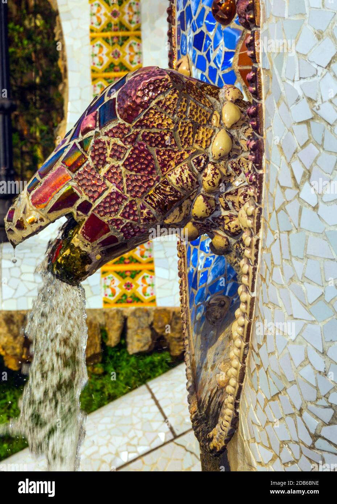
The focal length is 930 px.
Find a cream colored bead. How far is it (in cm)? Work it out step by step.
Location: (221, 144)
Edges: (217, 159), (225, 130)
Size in the image = √((225 - 217)² + (159 - 130)²) = 30 px
Real size ≈ 5.6 cm
Distance from the camera = focal length × real size / size in the image = 930 × 5.6 / 30 = 173.6 cm
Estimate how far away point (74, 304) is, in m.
1.952
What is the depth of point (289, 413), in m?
1.604
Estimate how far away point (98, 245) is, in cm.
174.5
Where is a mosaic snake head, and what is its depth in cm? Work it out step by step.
Location: (143, 172)
Edges: (9, 240), (247, 117)
Size in the image = √((247 - 9)² + (240 - 117)²) = 268 px
Real size ≈ 49.6 cm
Distance from the camera = focal length × real size / size in the image = 930 × 49.6 / 268 = 172.1 cm
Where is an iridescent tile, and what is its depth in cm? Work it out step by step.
Location: (50, 187)
Edges: (33, 205), (66, 169)
Size in the image = √((66 - 33)² + (205 - 169)²) = 49 px
Real size ≈ 9.1 cm
Distance from the camera = focal length × real size / size in the image = 930 × 9.1 / 49 = 172.7 cm
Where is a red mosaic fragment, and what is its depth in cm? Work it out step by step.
Location: (140, 93)
Edges: (119, 114), (164, 70)
Size in the image = √((164 - 119)² + (114 - 70)²) = 63 px
Real size ≈ 11.4 cm
Distance from the camera = focal length × real size / size in the image = 930 × 11.4 / 63 = 168.3 cm
